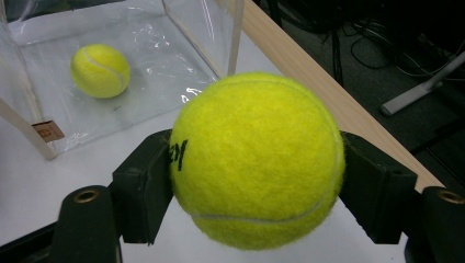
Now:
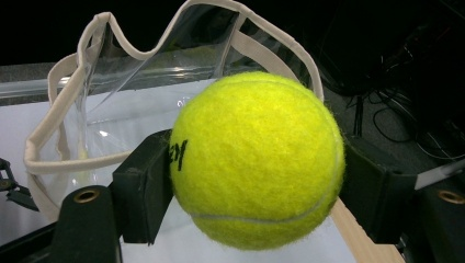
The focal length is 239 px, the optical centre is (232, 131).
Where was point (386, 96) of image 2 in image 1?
[360, 27]
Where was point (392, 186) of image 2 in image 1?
on the gripper
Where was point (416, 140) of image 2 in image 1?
[395, 64]
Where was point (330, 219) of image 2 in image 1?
hidden
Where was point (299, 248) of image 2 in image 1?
hidden
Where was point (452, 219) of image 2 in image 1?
on the gripper
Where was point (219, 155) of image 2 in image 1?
moved
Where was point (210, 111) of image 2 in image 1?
moved
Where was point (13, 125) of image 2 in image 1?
out of view
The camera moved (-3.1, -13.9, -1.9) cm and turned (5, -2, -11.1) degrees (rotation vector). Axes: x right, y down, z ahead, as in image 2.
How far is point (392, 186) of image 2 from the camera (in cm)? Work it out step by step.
Match in image 1: it moves with the camera, so can't triangulate
Depth by eye ≈ 6.7 cm
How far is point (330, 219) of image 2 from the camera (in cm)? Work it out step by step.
Match in image 1: hidden, so can't triangulate
Depth by eye ≈ 38.1 cm
